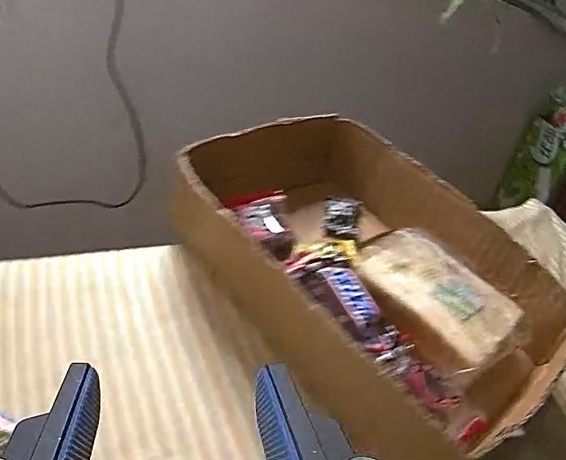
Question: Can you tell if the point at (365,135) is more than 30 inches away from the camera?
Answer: nope

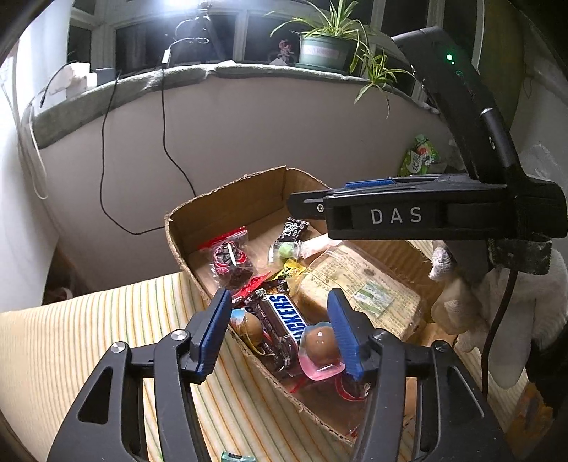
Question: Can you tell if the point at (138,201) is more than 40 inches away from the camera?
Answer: nope

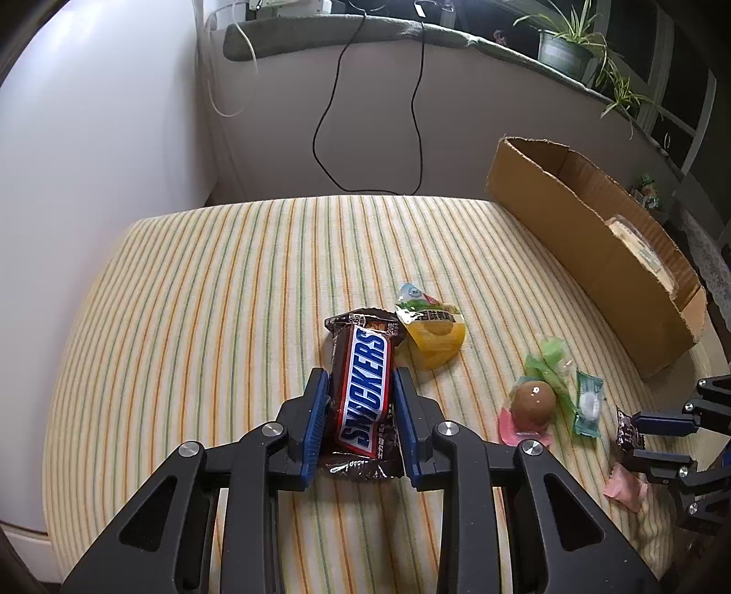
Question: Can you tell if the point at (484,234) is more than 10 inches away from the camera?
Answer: nope

